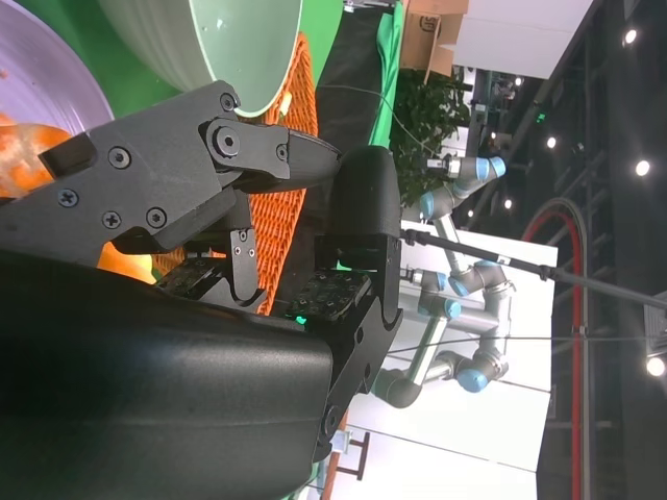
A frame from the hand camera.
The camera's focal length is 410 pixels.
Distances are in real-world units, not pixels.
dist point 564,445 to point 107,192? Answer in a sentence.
Measured in 3D, the distance from point 564,445 to point 107,192 is 482.3 cm.
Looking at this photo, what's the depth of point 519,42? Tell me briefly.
Point 519,42 sits 253.3 cm from the camera.
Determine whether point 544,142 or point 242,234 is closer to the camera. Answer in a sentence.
Point 544,142 and point 242,234 differ in depth, and the closer of them is point 242,234.
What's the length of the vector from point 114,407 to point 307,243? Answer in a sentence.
The vector from point 114,407 to point 307,243 has a length of 99.8 cm.
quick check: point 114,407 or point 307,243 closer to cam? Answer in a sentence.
Checking point 114,407 against point 307,243, the one with less depth is point 114,407.
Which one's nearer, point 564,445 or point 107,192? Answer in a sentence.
Of point 107,192 and point 564,445, the one nearer the lens is point 107,192.
